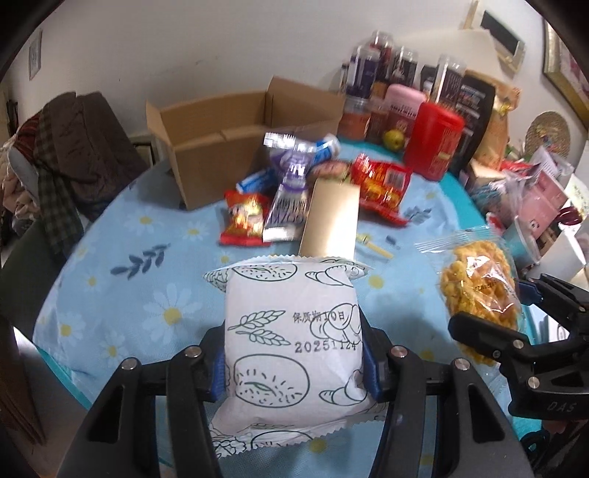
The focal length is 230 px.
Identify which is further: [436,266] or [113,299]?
[436,266]

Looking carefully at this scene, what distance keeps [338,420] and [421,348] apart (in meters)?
0.14

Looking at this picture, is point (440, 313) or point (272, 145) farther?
point (272, 145)

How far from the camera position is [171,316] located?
0.532 feet

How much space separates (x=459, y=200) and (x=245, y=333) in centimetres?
45.5

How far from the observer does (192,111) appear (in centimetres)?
35.0

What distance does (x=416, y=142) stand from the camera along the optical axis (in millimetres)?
361

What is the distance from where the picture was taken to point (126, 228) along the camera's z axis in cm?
21.4

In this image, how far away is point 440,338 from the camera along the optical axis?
171 mm

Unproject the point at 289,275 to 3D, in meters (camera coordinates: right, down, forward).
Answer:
(-0.001, 0.011, 0.090)

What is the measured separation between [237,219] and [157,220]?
108 mm

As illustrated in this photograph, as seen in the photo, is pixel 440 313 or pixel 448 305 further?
pixel 440 313

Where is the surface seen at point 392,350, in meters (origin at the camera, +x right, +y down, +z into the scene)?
(0.038, 0.040, 0.075)

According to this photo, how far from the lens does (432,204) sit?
31.6cm

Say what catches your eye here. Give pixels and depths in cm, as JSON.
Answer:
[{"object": "flat brown carton", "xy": [331, 220], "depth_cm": 19.3}, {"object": "blue flowered tablecloth", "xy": [122, 294], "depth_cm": 16.3}, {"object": "open cardboard box", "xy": [228, 146], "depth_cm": 22.5}, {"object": "red canister", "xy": [433, 139], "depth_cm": 32.7}, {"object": "white bread packet", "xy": [290, 346], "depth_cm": 7.2}]

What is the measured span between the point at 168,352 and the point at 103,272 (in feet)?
0.38

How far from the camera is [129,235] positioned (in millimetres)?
210

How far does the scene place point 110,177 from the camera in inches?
22.37
